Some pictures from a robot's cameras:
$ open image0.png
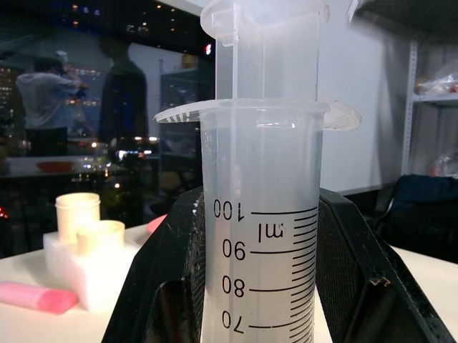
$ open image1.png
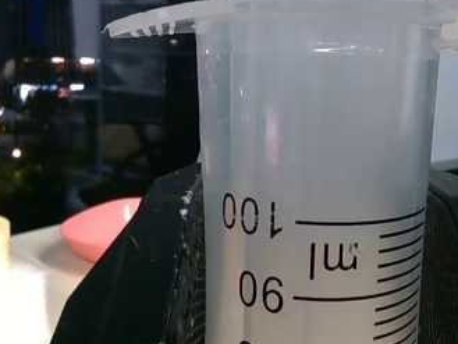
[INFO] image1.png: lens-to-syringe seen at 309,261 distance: 7.4 cm
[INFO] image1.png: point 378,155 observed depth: 7.2 cm
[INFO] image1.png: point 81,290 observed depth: 6.9 cm
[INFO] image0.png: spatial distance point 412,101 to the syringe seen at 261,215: 147.7 cm
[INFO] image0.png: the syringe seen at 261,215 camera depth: 7.2 cm
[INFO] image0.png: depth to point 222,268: 7.8 cm
